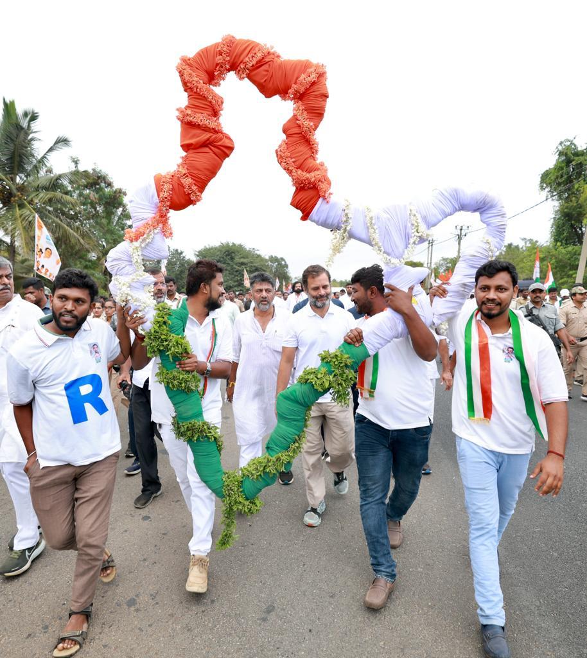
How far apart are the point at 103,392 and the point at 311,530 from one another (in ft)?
7.02

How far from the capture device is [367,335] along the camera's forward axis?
2689mm

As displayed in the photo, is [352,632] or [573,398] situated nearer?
[352,632]

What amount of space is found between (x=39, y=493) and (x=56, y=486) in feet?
0.33

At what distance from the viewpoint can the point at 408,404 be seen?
2.89m

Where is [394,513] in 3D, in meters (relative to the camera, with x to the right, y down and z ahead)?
(0.81, 1.48, 3.23)

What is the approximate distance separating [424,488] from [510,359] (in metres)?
2.31

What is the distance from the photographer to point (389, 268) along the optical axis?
274cm

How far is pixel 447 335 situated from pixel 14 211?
1831 centimetres

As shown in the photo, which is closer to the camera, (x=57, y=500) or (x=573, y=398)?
(x=57, y=500)

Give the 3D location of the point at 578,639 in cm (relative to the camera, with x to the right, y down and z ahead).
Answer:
(167, 182, 236)

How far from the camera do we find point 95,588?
2.70 meters

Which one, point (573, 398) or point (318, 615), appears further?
point (573, 398)

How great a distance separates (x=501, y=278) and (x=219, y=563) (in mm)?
2926

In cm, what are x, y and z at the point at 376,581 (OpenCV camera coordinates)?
(56, 171, 271)

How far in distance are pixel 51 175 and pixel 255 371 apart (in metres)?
19.8

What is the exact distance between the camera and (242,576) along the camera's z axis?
118 inches

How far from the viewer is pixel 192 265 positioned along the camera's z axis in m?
3.33

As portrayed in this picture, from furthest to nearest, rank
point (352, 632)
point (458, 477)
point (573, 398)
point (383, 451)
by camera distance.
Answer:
point (573, 398) > point (458, 477) > point (383, 451) > point (352, 632)

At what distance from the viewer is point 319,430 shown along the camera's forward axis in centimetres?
391

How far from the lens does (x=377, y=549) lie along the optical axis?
2.78 metres

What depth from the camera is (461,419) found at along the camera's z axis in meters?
2.66

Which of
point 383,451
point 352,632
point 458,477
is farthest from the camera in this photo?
point 458,477
